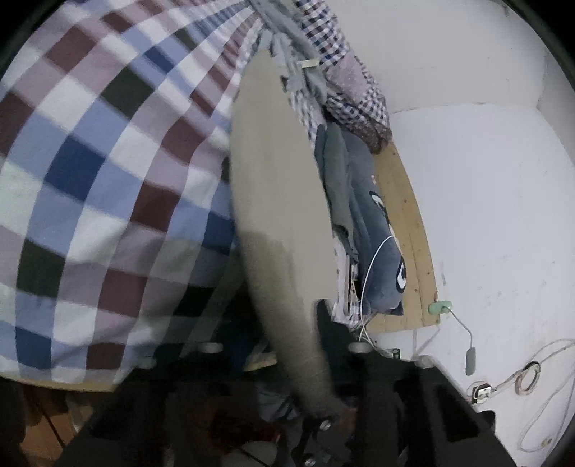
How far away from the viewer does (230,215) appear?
0.493 feet

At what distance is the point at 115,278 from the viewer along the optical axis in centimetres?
8.9

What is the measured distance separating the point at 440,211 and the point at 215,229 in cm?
131.0

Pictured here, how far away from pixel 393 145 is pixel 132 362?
1.58 metres

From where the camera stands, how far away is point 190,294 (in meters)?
0.13

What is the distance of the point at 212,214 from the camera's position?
137 mm

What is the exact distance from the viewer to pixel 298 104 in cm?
49.3

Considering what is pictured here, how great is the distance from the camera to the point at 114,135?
7.4cm

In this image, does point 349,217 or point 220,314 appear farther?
point 349,217

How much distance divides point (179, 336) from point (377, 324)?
3.357 ft

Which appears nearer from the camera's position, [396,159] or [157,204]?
[157,204]

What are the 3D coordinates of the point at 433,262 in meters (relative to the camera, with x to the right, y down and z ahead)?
(0.797, 0.070, 0.979)

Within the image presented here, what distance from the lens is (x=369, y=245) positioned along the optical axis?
2.520 feet

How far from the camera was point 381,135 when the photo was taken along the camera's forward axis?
3.461ft

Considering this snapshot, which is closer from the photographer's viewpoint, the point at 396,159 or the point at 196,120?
the point at 196,120

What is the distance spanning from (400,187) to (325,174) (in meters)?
0.86

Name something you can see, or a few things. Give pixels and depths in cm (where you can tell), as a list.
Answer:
- beige garment (276, 200)
- blue plush shark (380, 244): 76.4 cm

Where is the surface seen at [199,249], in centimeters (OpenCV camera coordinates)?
(-5.2, 0.0, 13.0)
